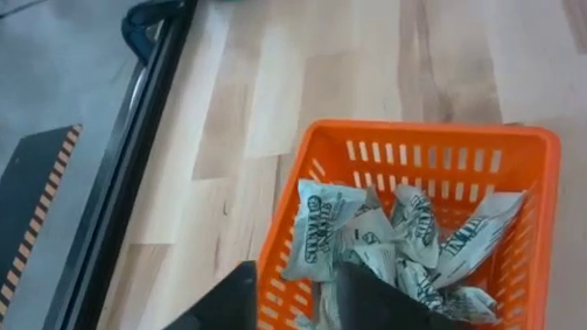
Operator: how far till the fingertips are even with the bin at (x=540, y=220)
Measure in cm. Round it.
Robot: 4 centimetres
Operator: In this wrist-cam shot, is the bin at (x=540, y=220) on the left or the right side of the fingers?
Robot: right
